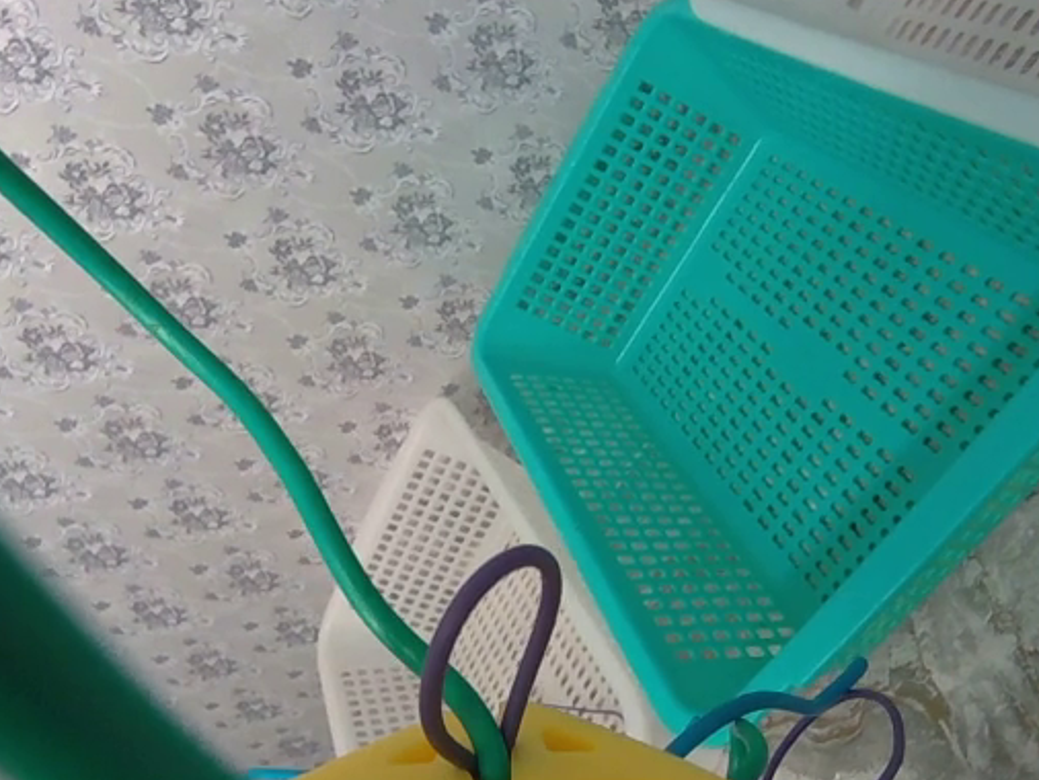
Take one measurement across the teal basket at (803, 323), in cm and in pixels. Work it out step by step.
Actual size ≈ 25.7 cm
Opposite edges: (632, 665), (935, 113)
Apparent size = sqrt((935 - 632)^2 + (665 - 113)^2) = 630 px
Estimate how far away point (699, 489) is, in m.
0.485
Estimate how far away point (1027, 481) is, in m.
0.314
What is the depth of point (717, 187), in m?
0.530
